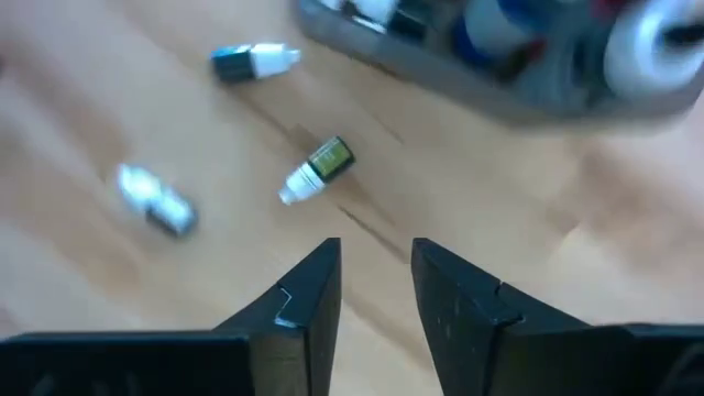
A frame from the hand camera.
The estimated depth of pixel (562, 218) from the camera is 210 mm.
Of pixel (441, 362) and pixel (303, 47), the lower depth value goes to pixel (441, 362).
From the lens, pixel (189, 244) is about 205 mm away.
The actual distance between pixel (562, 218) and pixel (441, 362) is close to 162 mm.
